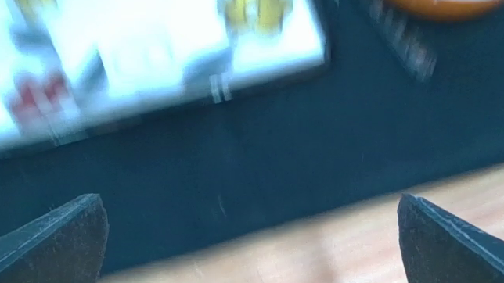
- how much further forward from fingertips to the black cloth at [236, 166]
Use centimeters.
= 8.8
